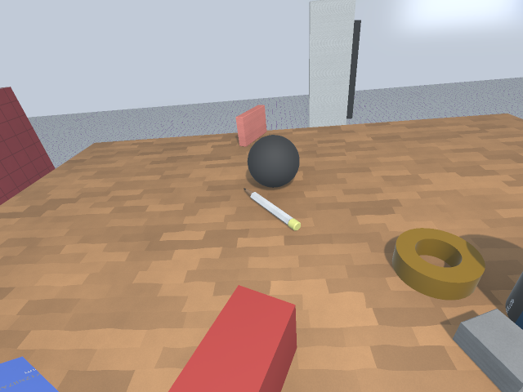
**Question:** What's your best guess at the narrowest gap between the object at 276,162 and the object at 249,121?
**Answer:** about 11cm

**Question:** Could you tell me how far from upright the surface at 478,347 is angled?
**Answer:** about 0°

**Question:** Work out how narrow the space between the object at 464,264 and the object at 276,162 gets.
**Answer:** about 14cm

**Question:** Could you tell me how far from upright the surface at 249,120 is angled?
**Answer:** about 0°

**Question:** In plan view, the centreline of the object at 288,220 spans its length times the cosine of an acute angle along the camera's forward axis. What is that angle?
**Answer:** about 32°

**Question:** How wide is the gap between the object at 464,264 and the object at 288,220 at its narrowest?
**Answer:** about 9cm

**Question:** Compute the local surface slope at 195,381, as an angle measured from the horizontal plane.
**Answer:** about 0°

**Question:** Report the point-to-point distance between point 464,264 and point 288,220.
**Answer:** about 15cm

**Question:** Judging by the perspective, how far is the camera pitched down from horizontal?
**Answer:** about 32°

